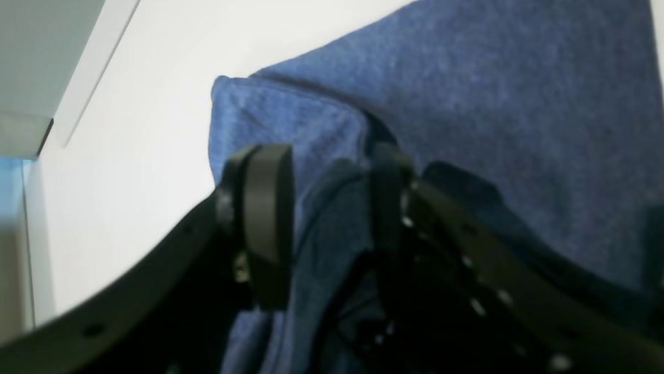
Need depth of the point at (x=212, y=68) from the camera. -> 11.0 inches
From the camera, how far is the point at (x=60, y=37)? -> 16.6 inches
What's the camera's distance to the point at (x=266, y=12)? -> 9.4 inches
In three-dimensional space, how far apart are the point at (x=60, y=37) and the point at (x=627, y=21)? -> 19.4 inches
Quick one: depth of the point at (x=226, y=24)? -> 10.7 inches
